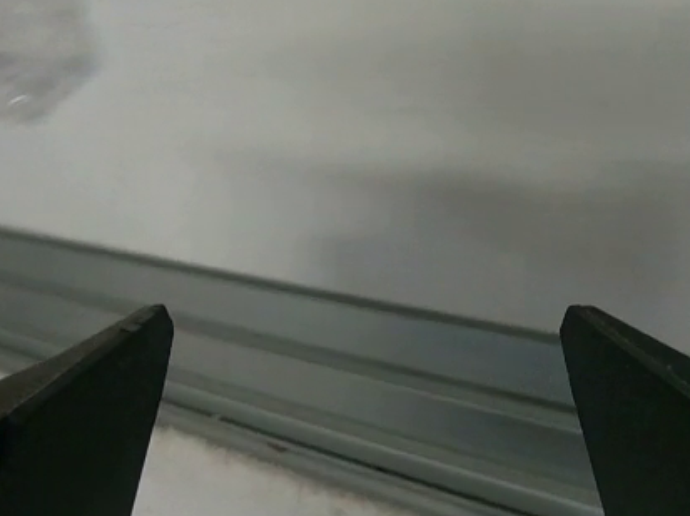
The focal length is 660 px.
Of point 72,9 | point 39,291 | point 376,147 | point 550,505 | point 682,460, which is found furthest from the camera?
point 39,291

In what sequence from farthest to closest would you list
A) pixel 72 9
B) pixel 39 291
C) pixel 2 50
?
pixel 39 291, pixel 2 50, pixel 72 9

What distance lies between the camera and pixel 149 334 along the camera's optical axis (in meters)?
0.141

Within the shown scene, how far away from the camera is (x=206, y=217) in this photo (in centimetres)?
24.6

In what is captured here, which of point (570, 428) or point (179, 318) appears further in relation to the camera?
point (179, 318)

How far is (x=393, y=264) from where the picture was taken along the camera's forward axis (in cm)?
21.1

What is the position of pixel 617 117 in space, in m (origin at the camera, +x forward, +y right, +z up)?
(0.162, 0.069, 0.036)

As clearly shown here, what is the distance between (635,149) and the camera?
0.163m

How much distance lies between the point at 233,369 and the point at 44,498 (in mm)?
182

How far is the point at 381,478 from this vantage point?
0.254m

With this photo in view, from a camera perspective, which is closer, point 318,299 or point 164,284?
point 318,299

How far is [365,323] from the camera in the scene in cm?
23.3

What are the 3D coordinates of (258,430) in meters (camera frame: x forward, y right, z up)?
(0.284, -0.037, -0.073)

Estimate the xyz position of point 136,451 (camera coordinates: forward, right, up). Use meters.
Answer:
(0.133, -0.041, -0.038)

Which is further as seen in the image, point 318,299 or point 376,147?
point 318,299

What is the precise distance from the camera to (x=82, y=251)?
29.6cm

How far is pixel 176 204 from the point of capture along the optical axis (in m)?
0.252

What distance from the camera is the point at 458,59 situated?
178 millimetres

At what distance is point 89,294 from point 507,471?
20.3 centimetres

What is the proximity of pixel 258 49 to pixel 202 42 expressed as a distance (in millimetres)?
23

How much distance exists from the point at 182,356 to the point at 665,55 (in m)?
0.224

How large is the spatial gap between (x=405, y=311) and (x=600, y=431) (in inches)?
4.00
